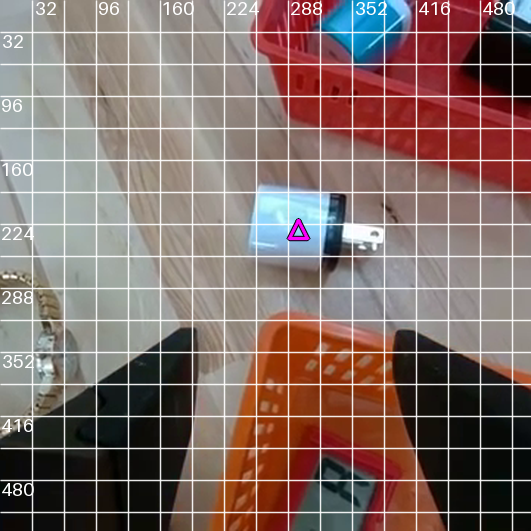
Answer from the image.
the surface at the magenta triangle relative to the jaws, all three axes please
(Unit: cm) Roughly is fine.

right by 1 cm / up by 1 cm / forward by 7 cm

